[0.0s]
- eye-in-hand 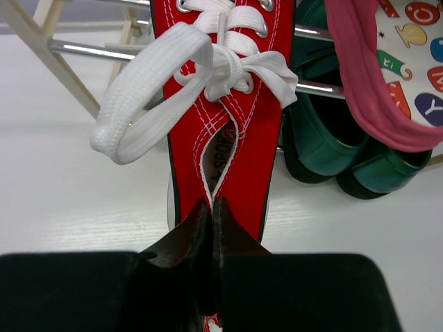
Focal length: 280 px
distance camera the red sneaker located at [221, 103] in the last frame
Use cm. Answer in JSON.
{"value_cm": 13.5}
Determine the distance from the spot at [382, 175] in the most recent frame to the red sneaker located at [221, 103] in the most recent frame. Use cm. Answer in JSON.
{"value_cm": 25.8}
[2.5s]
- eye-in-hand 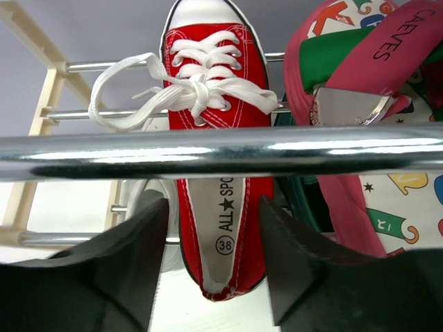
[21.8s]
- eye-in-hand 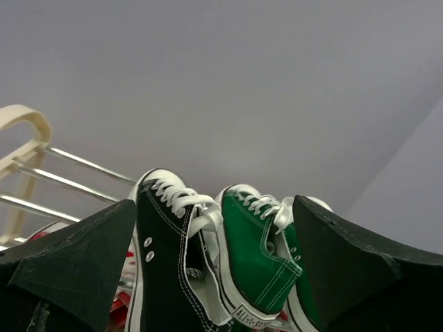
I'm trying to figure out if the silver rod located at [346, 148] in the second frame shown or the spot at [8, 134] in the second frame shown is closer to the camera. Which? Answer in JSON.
{"value": "silver rod located at [346, 148] in the second frame shown"}
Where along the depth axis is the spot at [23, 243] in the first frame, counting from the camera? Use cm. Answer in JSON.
{"value_cm": 35.4}
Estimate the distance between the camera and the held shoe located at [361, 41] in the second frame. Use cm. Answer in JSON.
{"value_cm": 17.5}
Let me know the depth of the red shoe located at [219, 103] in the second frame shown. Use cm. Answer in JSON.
{"value_cm": 16.3}
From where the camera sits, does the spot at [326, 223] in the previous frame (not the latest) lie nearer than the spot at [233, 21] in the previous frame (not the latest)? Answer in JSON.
{"value": false}
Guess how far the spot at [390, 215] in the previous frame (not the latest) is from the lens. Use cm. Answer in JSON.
{"value_cm": 16.2}
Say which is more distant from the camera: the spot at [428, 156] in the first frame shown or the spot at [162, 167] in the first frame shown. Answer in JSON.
{"value": "spot at [162, 167] in the first frame shown"}
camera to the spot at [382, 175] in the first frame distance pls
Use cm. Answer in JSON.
{"value_cm": 31.0}
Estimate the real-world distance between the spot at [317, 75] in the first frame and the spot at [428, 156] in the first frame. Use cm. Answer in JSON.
{"value_cm": 15.1}
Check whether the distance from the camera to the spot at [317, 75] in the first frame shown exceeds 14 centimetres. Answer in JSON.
{"value": true}
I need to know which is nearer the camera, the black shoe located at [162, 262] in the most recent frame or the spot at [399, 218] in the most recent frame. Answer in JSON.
{"value": "black shoe located at [162, 262] in the most recent frame"}
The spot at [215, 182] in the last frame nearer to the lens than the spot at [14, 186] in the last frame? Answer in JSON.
{"value": false}
